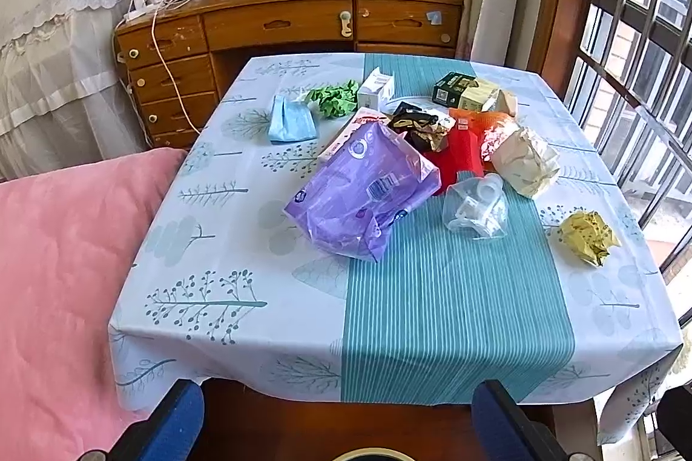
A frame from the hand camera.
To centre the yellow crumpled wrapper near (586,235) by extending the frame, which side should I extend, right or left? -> right
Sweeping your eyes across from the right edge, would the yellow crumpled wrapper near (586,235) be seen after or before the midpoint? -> before
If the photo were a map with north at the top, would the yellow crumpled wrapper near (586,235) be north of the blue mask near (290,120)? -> no
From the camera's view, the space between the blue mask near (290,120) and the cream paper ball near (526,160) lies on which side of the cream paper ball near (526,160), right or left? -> left
